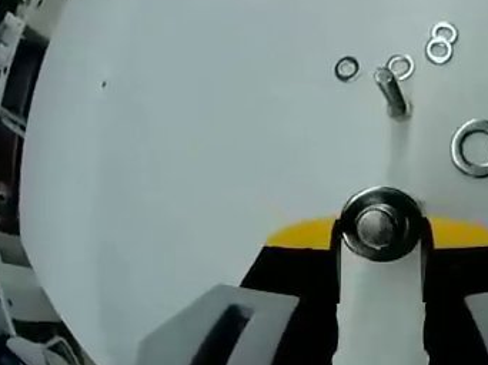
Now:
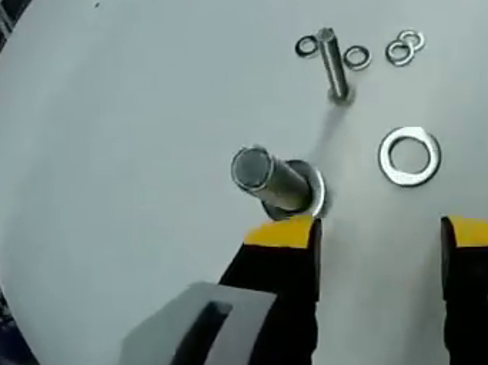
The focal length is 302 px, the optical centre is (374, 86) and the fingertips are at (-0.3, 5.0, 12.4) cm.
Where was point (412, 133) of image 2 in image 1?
[476, 125]
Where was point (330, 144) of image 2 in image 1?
[404, 158]
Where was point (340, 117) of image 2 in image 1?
[405, 131]
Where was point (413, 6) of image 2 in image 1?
out of view
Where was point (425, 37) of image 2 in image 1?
[456, 26]
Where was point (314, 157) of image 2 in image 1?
[394, 175]
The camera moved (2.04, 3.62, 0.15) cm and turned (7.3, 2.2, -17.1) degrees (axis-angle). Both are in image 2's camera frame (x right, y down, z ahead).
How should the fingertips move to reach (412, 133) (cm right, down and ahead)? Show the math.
Match in image 1: (476, 125)
Lens distortion: small
Without the rotation = (476, 125) rotated by (-7.3, -2.2, 17.1) degrees = (444, 191)
Shift in y = 191 - 133 = 58 px
Pixels from centre = 191 - 86 = 105 px
Depth = (focal length · move down - pixels from centre · move ahead) / shift = (302 · 3.62 - 105 · 0.15) / 58 = (1093.24 - 15.75) / 58 = 1077.49 / 58 = 18.6 cm
Right of the camera = (x - centre x) · depth / focal length = (412 - 374) · 18.6 / 302 = 2.3 cm
Down from the camera = (y - centre y) · depth / focal length = (133 - 86) · 18.6 / 302 = 2.9 cm
From the fingertips = (right, down, depth) - fingertips = (2.3, 2.9, 18.6) - (-0.3, 5.0, 12.4) = (2.6, -2.1, 6.2) cm
If I closed now, would that point be between the fingertips? no
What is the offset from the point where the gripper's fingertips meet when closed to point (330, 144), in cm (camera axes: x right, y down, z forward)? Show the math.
Match in image 1: (404, 158)
Lens distortion: small
Without the rotation = (404, 158) rotated by (-7.3, -2.2, 17.1) degrees = (364, 204)
Shift in y = 204 - 144 = 60 px
Pixels from centre = 204 - 86 = 118 px
Depth = (focal length · move down - pixels from centre · move ahead) / shift = (302 · 3.62 - 118 · 0.15) / 60 = (1093.24 - 17.7) / 60 = 1075.54 / 60 = 17.9 cm
Right of the camera = (x - centre x) · depth / focal length = (330 - 374) · 17.9 / 302 = -2.6 cm
Down from the camera = (y - centre y) · depth / focal length = (144 - 86) · 17.9 / 302 = 3.4 cm
From the fingertips = (right, down, depth) - fingertips = (-2.6, 3.4, 17.9) - (-0.3, 5.0, 12.4) = (-2.3, -1.6, 5.5) cm
If I closed now, would that point be between the fingertips? no
